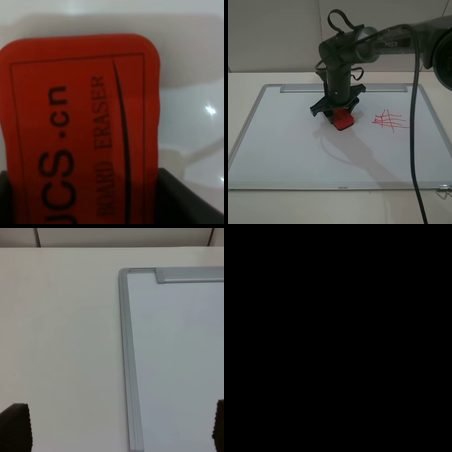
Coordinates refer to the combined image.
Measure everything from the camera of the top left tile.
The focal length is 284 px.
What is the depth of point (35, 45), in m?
0.088
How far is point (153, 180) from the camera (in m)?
0.098
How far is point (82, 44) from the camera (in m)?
0.089
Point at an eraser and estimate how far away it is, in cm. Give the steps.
Pixel: (77, 125)
Edges: (2, 129), (157, 129)
Size in pixels = 157 - 2 = 155 px
Physical size ≈ 5.1 cm
Depth = focal length · physical size / size in pixels = 284 · 5.1 / 155 = 9.3 cm
